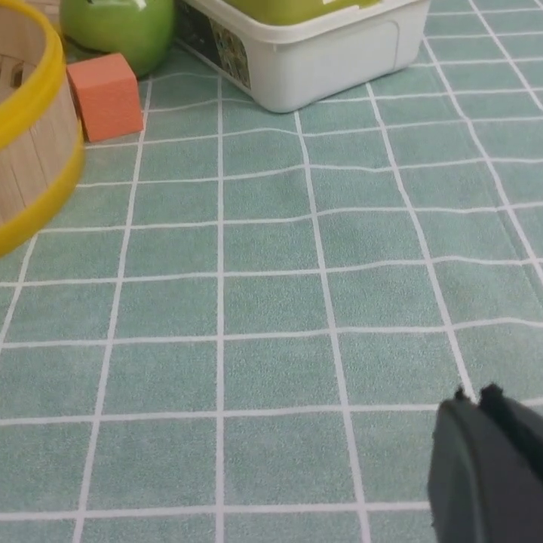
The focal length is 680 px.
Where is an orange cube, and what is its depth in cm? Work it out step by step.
Location: (103, 96)
Opposite edges: (97, 57), (116, 137)
Apparent span = sqrt((116 - 97)**2 + (137 - 57)**2) = 82 px
Physical span ~ 4.7 cm
Distance = focal length * physical span / apparent span = 680 * 4.7 / 82 = 39.0 cm
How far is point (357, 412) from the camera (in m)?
0.260
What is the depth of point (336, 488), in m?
0.238
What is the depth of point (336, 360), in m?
0.279
